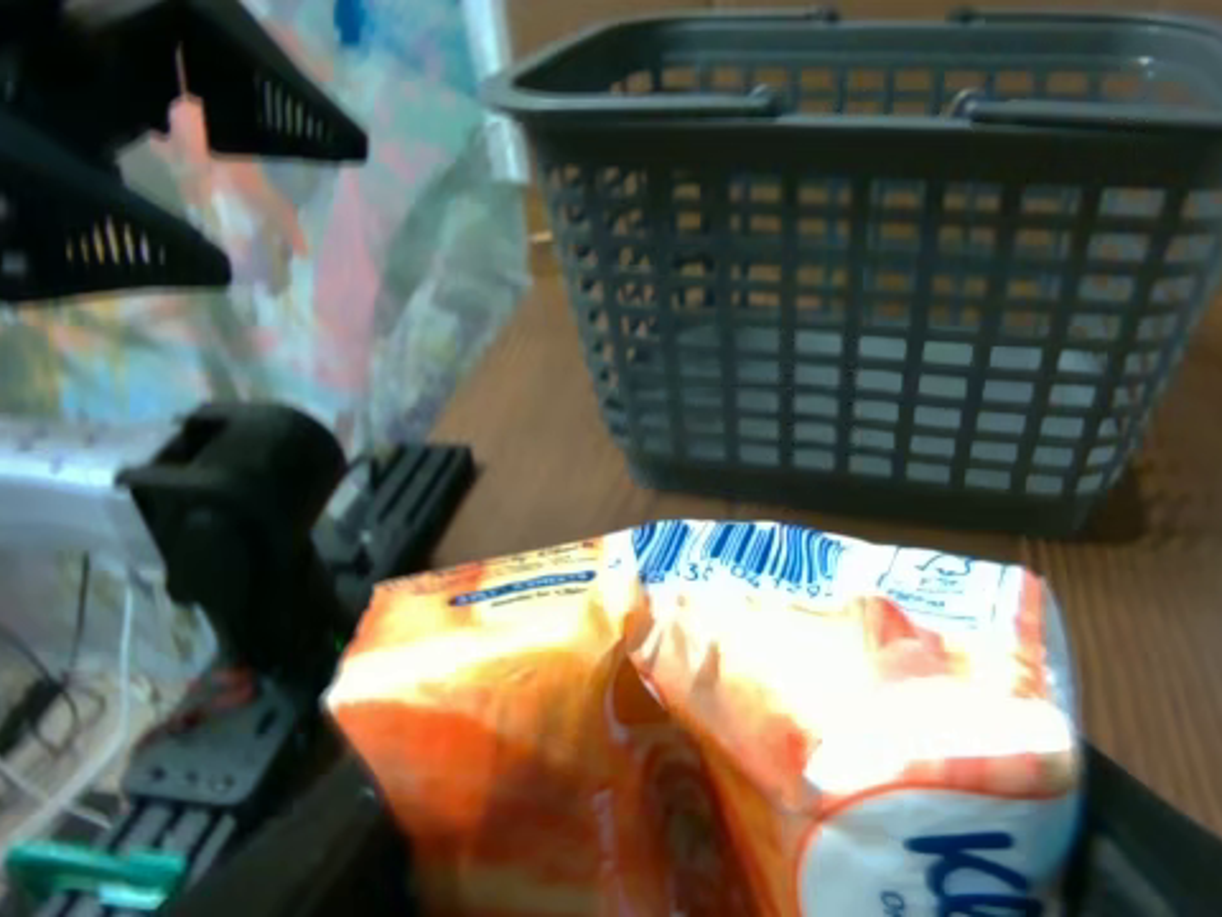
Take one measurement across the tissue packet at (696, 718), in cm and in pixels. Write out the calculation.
Physical size: about 6.1 cm
Edges: (334, 718), (1075, 718)
Size in the image = 1075 - 334 = 741 px
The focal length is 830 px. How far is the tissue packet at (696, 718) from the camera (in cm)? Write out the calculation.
Depth = focal length * physical size / size in the image = 830 * 6.1 / 741 = 6.8 cm
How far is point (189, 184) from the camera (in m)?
0.953
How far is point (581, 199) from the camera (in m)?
0.449
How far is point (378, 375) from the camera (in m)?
1.070
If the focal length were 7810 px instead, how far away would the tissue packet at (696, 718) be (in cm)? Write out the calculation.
Depth = focal length * physical size / size in the image = 7810 * 6.1 / 741 = 64.3 cm
